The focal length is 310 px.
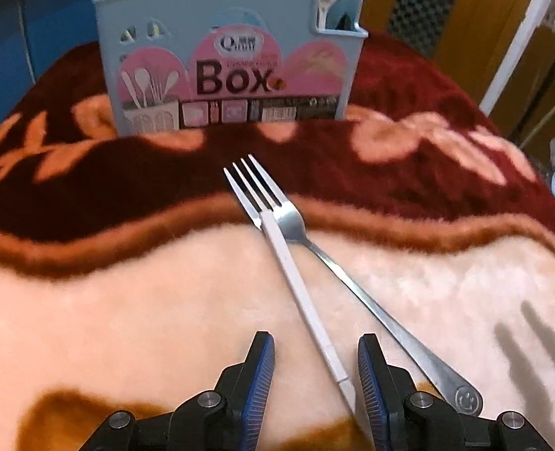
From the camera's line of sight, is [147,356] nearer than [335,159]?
Yes

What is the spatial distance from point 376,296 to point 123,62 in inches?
8.31

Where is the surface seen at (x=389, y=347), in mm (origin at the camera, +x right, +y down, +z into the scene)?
(48, 53, 121)

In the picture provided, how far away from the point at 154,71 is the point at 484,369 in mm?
260

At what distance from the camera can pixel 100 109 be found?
239mm

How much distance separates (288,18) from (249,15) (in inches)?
0.96

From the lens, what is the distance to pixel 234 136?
0.670 ft

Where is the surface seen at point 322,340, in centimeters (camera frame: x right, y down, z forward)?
(1.8, 4.8, 12.1)

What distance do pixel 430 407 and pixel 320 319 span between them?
6.8cm

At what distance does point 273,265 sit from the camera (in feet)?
0.473

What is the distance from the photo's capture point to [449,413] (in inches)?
2.35

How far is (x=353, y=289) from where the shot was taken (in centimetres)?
13.6

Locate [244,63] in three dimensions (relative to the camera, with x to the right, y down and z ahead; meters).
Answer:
(-0.024, -0.108, 0.184)

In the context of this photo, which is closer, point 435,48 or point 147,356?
point 147,356

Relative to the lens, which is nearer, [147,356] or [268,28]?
[147,356]

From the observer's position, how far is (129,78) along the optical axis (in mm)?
175

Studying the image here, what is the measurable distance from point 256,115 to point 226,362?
171mm

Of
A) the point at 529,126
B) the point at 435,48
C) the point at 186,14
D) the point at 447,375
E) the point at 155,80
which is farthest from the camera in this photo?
the point at 435,48

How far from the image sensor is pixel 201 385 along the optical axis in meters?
0.108

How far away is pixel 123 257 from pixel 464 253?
188mm

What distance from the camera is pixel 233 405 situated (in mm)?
75

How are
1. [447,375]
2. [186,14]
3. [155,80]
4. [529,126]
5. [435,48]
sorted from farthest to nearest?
1. [435,48]
2. [529,126]
3. [155,80]
4. [186,14]
5. [447,375]

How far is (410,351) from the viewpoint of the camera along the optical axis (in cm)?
11.9
